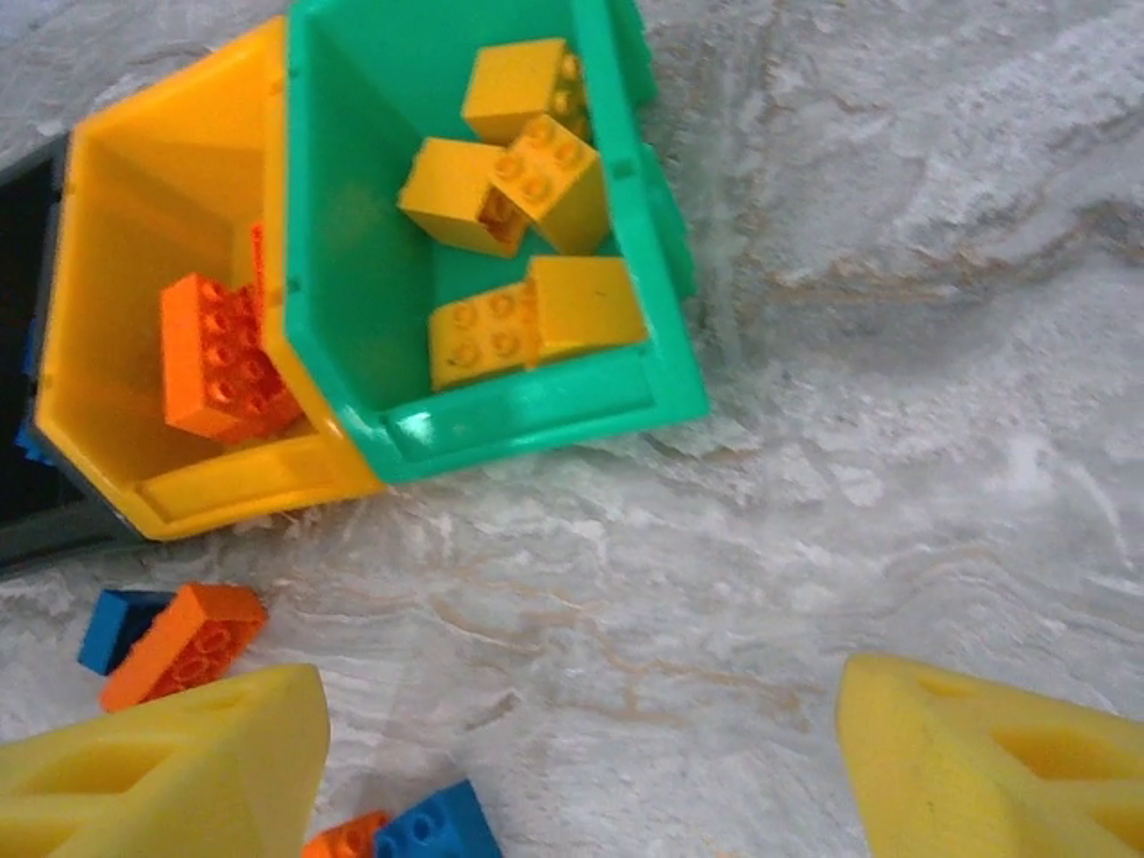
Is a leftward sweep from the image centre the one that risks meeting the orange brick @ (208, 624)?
yes
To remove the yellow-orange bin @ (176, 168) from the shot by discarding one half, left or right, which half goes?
left
